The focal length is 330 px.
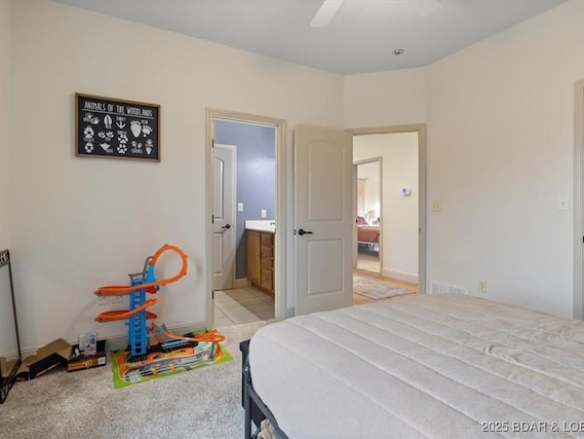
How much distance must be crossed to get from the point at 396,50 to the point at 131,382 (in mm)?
3566

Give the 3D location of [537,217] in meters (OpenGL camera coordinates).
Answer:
(2.03, 0.02, -2.69)

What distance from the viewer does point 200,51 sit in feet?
10.0

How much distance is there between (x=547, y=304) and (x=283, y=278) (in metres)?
2.31

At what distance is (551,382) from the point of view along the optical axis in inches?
34.3

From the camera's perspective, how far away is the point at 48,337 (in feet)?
8.21

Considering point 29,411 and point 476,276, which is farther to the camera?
point 476,276

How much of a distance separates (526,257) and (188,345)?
292cm

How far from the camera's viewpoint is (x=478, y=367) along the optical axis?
0.97 metres

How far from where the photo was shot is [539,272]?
2.68 metres

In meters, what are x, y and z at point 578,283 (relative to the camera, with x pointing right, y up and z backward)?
(2.13, -0.47, -2.42)

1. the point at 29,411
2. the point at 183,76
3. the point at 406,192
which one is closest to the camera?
the point at 29,411

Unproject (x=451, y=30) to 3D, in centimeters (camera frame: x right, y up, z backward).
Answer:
(139, 165, -286)

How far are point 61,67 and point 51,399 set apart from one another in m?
2.28

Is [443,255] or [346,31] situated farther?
[443,255]

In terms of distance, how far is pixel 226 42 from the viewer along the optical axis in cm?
311

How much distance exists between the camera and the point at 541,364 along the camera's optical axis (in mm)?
990

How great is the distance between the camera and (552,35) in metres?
2.54

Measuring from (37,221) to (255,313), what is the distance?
2157mm

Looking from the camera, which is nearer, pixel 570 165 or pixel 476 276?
pixel 570 165

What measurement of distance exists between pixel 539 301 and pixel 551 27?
85.9 inches

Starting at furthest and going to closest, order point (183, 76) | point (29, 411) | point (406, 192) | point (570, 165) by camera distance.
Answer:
point (406, 192), point (183, 76), point (570, 165), point (29, 411)

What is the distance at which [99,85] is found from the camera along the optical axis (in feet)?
8.68
